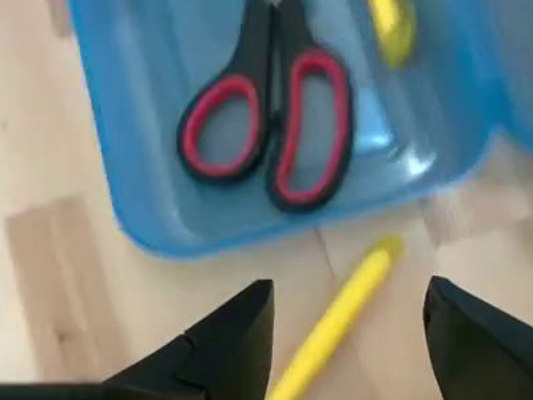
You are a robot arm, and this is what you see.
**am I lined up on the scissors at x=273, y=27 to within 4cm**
No

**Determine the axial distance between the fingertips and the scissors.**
11.9cm or so.

